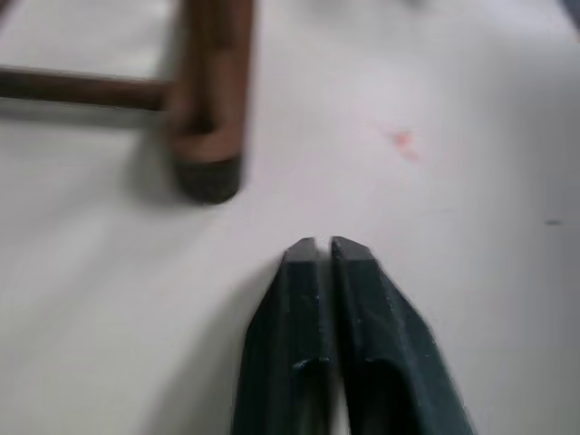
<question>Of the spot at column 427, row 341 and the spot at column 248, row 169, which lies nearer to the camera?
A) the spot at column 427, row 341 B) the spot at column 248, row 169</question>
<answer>A</answer>
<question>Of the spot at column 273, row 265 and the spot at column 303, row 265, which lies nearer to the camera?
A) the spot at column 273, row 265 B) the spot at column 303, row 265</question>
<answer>B</answer>
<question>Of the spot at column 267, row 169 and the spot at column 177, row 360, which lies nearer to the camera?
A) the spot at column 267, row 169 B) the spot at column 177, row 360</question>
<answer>B</answer>
